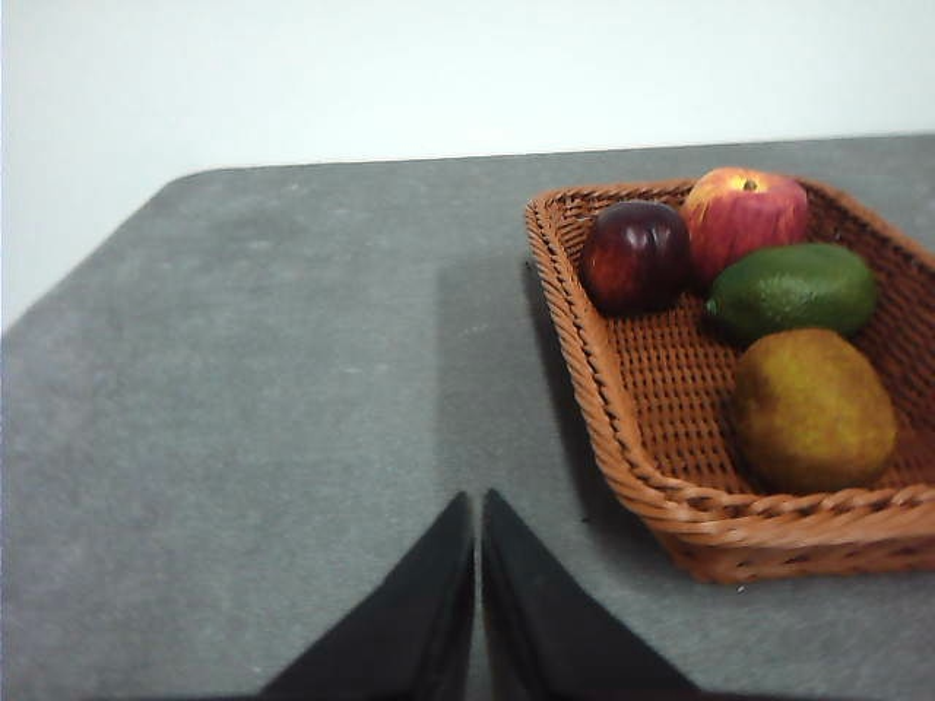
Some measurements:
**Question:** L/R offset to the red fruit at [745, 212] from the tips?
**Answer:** right by 14.5 cm

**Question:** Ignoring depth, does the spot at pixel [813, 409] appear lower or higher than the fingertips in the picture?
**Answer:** higher

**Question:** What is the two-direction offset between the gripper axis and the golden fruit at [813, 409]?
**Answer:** right by 12.4 cm and down by 3.6 cm

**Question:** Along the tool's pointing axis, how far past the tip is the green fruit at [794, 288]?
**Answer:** roughly 21.1 cm

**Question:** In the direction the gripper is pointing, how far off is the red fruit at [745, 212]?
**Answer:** roughly 26.2 cm

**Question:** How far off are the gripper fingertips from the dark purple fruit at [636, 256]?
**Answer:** roughly 26.4 cm

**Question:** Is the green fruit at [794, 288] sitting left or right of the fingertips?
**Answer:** right

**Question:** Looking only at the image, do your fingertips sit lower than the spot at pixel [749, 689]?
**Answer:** no

